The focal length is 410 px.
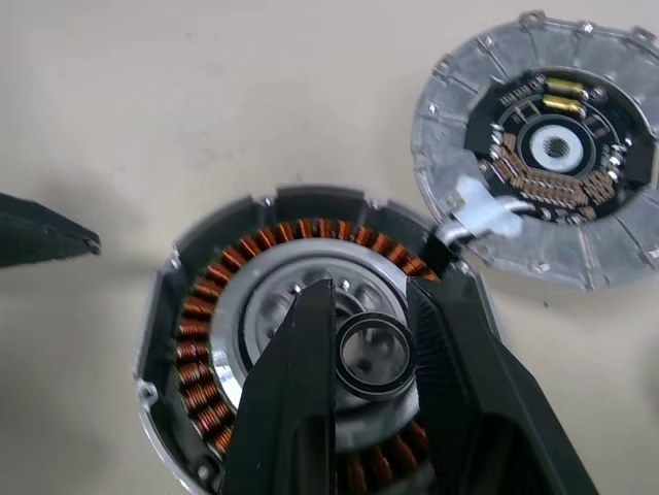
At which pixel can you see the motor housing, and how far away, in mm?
(270, 293), 106 mm

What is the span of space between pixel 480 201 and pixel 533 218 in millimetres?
17

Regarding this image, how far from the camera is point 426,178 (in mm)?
122

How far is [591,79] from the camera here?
0.13 metres

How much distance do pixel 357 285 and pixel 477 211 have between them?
0.04 m

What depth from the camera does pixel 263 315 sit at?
10.2cm

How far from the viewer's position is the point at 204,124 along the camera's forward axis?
0.574ft

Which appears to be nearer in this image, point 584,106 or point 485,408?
point 485,408

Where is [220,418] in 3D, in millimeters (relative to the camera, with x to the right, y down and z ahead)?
(-23, 37, 90)

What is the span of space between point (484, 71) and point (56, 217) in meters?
0.13

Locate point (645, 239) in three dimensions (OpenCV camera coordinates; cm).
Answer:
(9.0, -0.2, 11.5)

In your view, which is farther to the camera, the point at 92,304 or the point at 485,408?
the point at 92,304

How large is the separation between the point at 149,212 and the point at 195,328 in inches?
2.47

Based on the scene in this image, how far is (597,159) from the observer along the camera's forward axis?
0.12m

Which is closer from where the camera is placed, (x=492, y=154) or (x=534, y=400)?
(x=534, y=400)

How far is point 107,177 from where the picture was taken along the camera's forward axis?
15.2 cm

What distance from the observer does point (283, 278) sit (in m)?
0.11

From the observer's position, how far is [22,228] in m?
0.10
